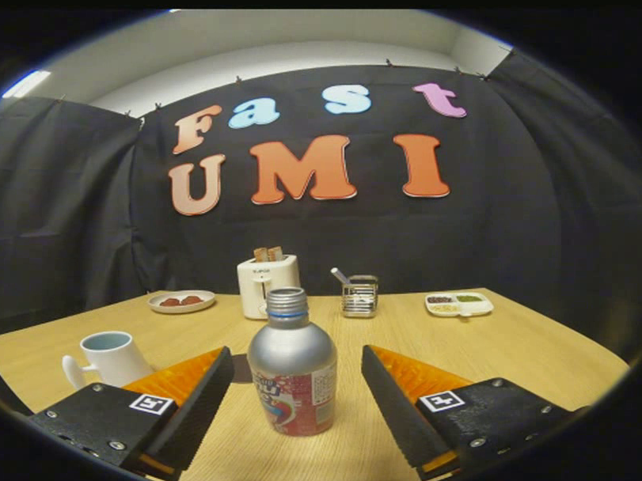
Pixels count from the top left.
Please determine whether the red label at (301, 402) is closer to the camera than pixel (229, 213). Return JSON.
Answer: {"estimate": true}
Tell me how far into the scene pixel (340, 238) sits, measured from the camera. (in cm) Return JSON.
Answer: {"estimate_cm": 84.8}
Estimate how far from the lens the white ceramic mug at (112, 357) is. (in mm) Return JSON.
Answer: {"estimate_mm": 198}
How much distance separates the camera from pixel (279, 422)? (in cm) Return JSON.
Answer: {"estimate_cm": 17.8}
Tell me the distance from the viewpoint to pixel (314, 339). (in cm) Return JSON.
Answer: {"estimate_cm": 18.5}
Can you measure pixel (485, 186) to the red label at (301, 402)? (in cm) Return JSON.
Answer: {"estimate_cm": 91.7}
